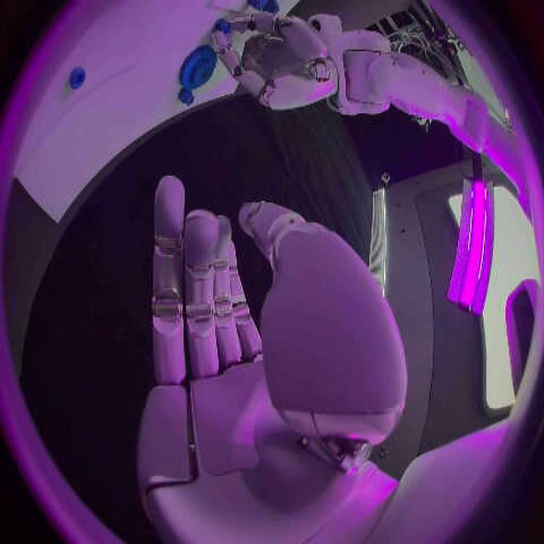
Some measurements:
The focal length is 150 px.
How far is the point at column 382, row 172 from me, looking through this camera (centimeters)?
210.4

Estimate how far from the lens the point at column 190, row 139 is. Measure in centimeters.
21.2

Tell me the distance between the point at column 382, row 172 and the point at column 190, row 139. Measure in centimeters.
319.8

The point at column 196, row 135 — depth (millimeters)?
219

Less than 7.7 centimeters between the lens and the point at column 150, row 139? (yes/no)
no

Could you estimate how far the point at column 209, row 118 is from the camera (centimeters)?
23.0

